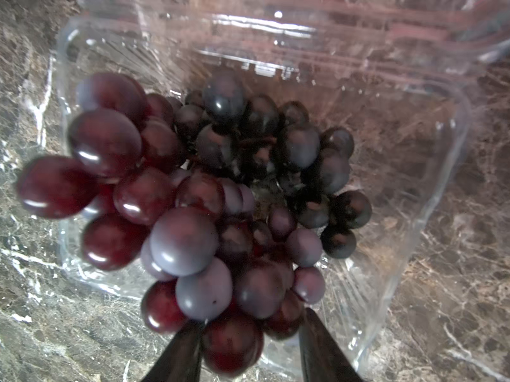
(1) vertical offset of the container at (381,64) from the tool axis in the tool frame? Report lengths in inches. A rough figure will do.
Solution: 4 inches up
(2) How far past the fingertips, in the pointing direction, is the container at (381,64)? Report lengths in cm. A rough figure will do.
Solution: 7 centimetres
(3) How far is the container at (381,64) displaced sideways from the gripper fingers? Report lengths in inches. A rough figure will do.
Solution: 3 inches to the right
